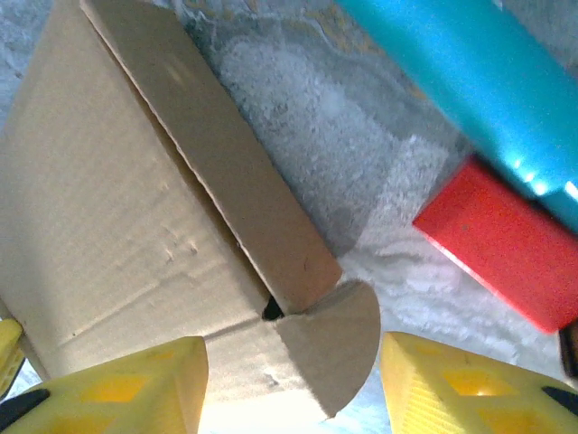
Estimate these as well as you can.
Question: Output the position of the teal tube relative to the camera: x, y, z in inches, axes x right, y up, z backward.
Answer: [2.1, 2.0, -4.1]

